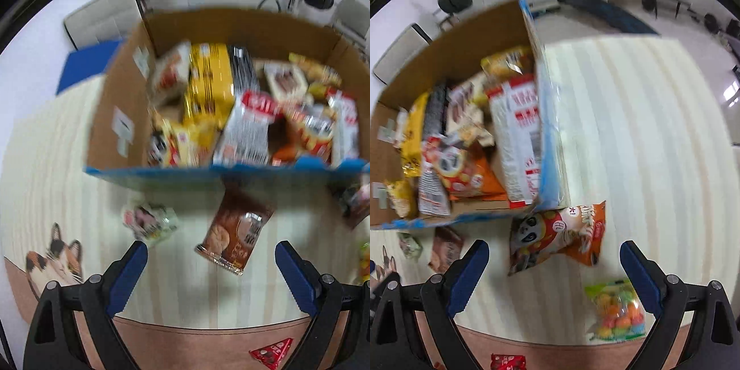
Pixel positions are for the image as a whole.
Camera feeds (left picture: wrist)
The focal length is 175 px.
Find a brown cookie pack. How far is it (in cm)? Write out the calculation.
Position in the image: (235, 233)
Edges: (216, 264), (252, 198)
Apparent size = sqrt((252 - 216)**2 + (264 - 198)**2) = 75 px
True size ~ 9.6 cm
Depth = focal length * true size / apparent size = 175 * 9.6 / 75 = 22.4 cm
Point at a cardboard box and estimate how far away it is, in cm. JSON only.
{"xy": [115, 93], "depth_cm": 14.4}
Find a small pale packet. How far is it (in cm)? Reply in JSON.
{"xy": [149, 222], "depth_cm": 21.7}
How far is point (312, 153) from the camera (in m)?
0.170
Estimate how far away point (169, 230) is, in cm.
21.9
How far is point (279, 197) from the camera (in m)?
0.220
